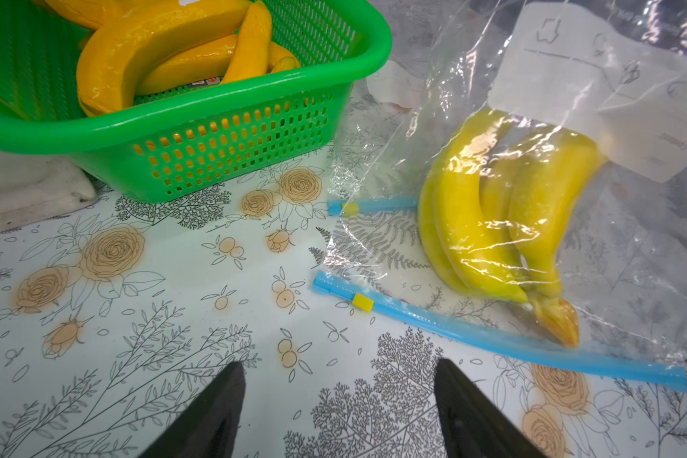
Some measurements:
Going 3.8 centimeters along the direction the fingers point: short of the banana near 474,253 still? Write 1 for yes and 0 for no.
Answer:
1
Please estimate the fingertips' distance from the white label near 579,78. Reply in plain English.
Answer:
Around 19.0 centimeters, I'd say.
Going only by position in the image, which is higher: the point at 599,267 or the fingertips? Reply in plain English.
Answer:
In the image, the point at 599,267 appears higher than the fingertips.
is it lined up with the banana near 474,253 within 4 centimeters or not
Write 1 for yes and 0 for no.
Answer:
0
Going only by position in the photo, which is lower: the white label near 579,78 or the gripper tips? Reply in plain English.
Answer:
The gripper tips are lower in the photo.
